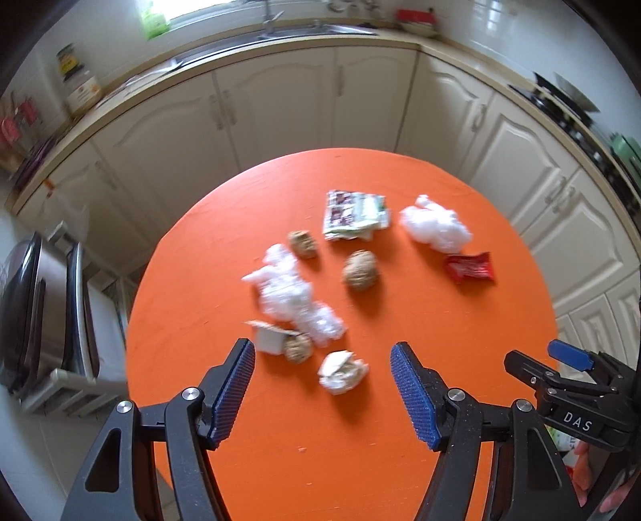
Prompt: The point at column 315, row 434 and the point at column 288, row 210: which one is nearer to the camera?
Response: The point at column 315, row 434 is closer.

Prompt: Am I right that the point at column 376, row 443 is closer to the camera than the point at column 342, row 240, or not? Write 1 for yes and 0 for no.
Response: 1

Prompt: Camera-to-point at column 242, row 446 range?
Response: It's 20.5 cm away.

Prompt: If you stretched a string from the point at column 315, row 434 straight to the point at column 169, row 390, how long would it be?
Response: Around 16.6 cm.

